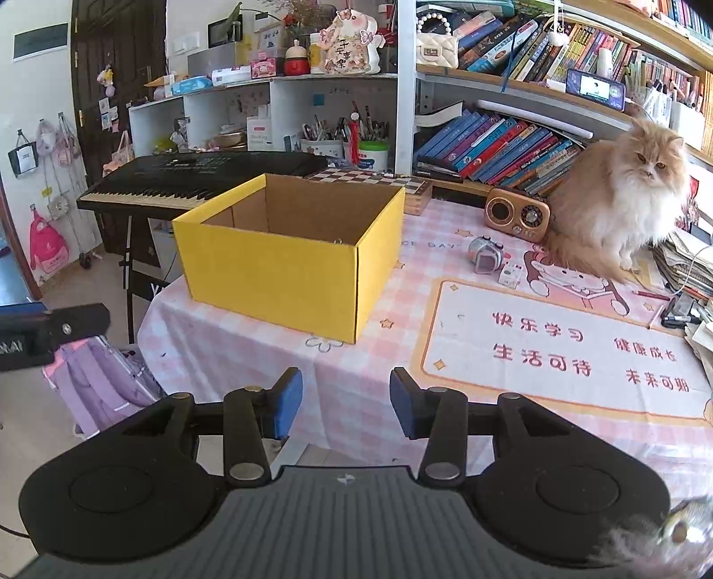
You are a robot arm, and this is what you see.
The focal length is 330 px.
<question>Which one is more distant from the lens: pixel (x=308, y=67) or pixel (x=384, y=308)? Use a full sentence.</question>
<answer>Depth comparison of pixel (x=308, y=67) and pixel (x=384, y=308): the farther is pixel (x=308, y=67).</answer>
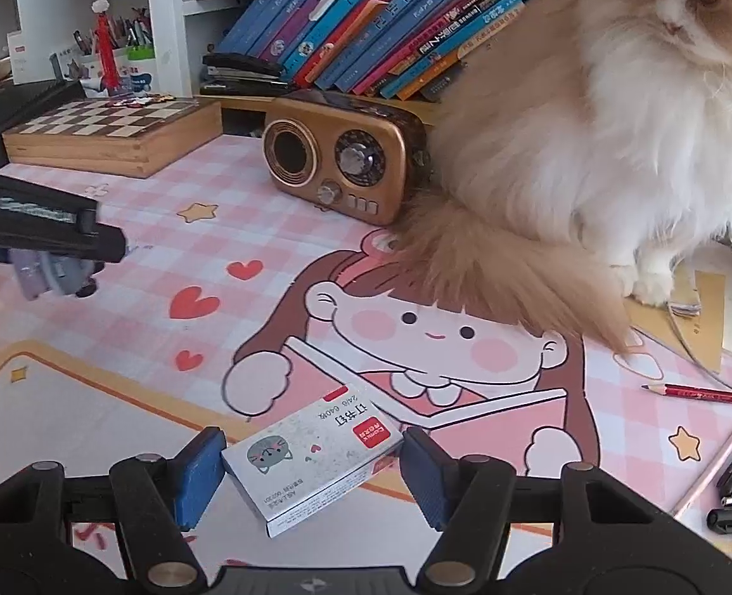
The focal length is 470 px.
<question>Which one is more distant from the lens: pixel (x=623, y=160) or pixel (x=4, y=98)? Use a full sentence.</question>
<answer>Depth comparison of pixel (x=623, y=160) and pixel (x=4, y=98): the farther is pixel (x=4, y=98).</answer>
